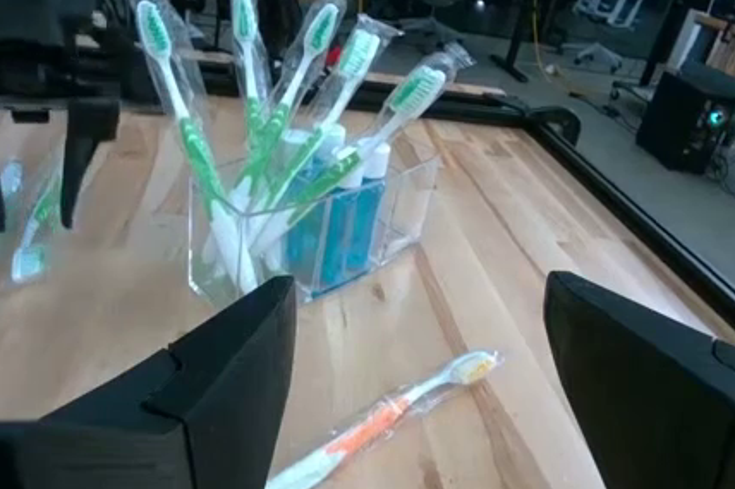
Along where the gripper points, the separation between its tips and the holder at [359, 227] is 24.7 cm.
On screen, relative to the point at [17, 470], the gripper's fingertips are higher.
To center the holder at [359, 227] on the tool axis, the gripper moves 2.3 cm to the left and 8.6 cm down.
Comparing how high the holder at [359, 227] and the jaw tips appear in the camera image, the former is higher.
